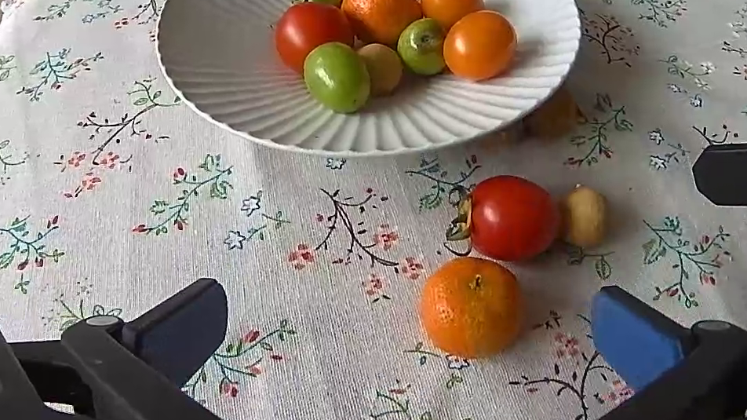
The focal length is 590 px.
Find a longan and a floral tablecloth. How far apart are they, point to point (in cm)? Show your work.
Longan: at (584, 217), depth ≈ 22.5 cm
Floral tablecloth: at (114, 213), depth ≈ 23.7 cm
Difference across the image ≈ 20.2 cm
Depth difference = 23.7 - 22.5 = 1.2 cm
Distance = sqrt(difference across the image^2 + depth difference^2) = sqrt(20.2^2 + 1.2^2) = 20.2 cm
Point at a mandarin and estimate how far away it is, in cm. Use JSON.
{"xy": [471, 308], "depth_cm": 18.8}
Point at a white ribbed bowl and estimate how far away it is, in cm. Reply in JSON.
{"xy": [239, 80], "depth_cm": 26.0}
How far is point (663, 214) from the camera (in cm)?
24.8
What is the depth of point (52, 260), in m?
0.218
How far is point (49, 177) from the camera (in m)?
0.249
